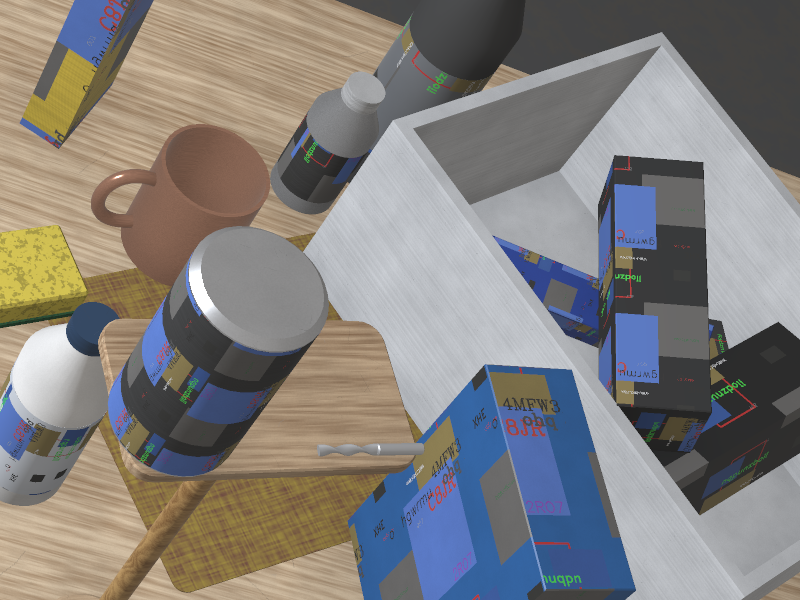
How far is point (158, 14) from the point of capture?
1.495m

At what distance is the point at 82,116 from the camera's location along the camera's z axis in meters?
1.384

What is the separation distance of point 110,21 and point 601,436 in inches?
17.16

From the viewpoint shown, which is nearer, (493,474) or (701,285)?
(493,474)

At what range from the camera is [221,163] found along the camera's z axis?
53.23 inches

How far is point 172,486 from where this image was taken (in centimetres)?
125.1

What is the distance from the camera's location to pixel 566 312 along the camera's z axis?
135.3 cm

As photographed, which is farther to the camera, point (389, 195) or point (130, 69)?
point (130, 69)

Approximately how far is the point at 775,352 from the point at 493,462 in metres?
0.353

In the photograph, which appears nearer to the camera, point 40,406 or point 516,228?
point 40,406

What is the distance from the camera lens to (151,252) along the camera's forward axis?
1324mm

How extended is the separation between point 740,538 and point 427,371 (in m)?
0.296

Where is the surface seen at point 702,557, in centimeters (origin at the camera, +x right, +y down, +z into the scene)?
(19.5, 16.6, 120.2)

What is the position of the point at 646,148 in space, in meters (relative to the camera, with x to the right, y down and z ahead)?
(0.201, -0.123, 1.515)

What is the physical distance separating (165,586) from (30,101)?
37.8 cm

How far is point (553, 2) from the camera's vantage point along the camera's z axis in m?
2.754

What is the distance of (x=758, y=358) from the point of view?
1.386 m

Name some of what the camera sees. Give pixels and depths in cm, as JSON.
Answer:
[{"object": "can", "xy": [217, 350], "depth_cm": 80.5}, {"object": "bottle", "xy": [328, 145], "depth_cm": 138.3}]
